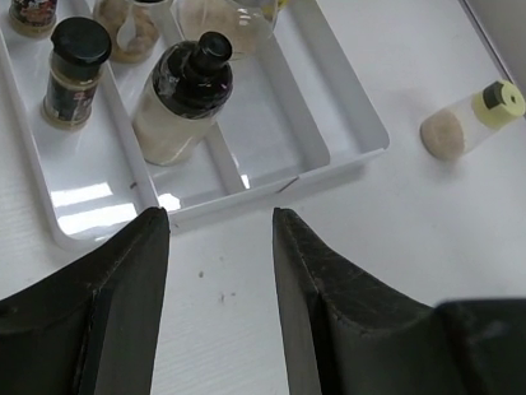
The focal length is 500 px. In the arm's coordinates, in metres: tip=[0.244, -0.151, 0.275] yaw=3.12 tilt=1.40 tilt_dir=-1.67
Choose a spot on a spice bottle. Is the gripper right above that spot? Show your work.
Spice bottle: pixel (189, 86)
Spot straight below the gripper: (87, 342)
Gap right in the picture ≈ 0.034 m
Gap up in the picture ≈ 0.162 m
Picture right, in the arm's axes = (cos(yaw), sin(yaw)) = (cos(3.12), sin(3.12)) = (-1.000, 0.022)
Picture up, in the arm's axes = (-sin(yaw), cos(yaw)) = (-0.022, -1.000)
Move = gap right × picture right + gap up × picture up = 0.034 × (-1.000, 0.022) + 0.162 × (-0.022, -1.000) = (-0.038, -0.161) m
Goal = tip + move = (0.244, -0.151) + (-0.038, -0.161) = (0.206, -0.312) m
Length of the move = √((-0.038)² + (-0.161)²) = 0.165 m
Lined up (within 0.02 m)? 0.165 ≥ 0.02, so no
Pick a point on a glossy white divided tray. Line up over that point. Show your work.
Glossy white divided tray: pixel (299, 122)
Spot straight below the gripper: (87, 342)
Gap right in the picture ≈ 0.184 m
Gap up in the picture ≈ 0.226 m
Picture right, in the arm's axes = (cos(yaw), sin(yaw)) = (cos(3.12), sin(3.12)) = (-1.000, 0.022)
Picture up, in the arm's axes = (-sin(yaw), cos(yaw)) = (-0.022, -1.000)
Move = gap right × picture right + gap up × picture up = 0.184 × (-1.000, 0.022) + 0.226 × (-0.022, -1.000) = (-0.189, -0.222) m
Goal = tip + move = (0.244, -0.151) + (-0.189, -0.222) = (0.055, -0.373) m
Length of the move = √((-0.189)² + (-0.222)²) = 0.292 m
Lined up to begin with (within 0.02 m)? 0.292 ≥ 0.02, so no
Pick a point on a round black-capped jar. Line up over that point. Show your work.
Round black-capped jar: pixel (80, 41)
Spot straight below the gripper: (87, 342)
Gap right in the picture ≈ -0.045 m
Gap up in the picture ≈ 0.181 m
Picture right, in the arm's axes = (cos(yaw), sin(yaw)) = (cos(3.12), sin(3.12)) = (-1.000, 0.022)
Picture up, in the arm's axes = (-sin(yaw), cos(yaw)) = (-0.022, -1.000)
Move = gap right × picture right + gap up × picture up = -0.045 × (-1.000, 0.022) + 0.181 × (-0.022, -1.000) = (0.041, -0.182) m
Goal = tip + move = (0.244, -0.151) + (0.041, -0.182) = (0.285, -0.333) m
Length of the move = √(0.041² + (-0.182)²) = 0.187 m
Lined up to begin with (within 0.02 m)? 0.187 ≥ 0.02, so no
